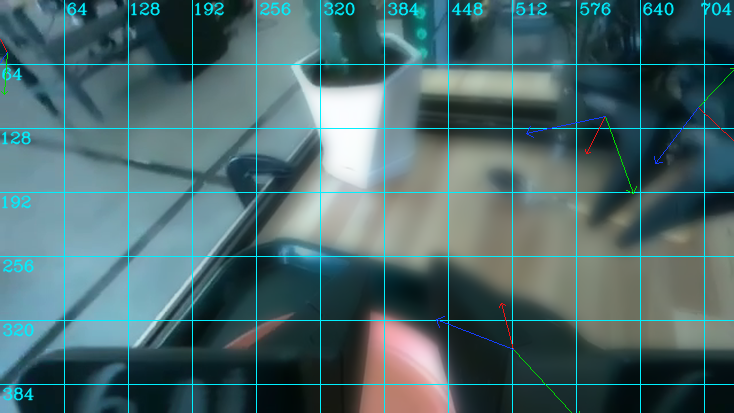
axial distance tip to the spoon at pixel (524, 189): 29.8 cm
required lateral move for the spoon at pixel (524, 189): Right
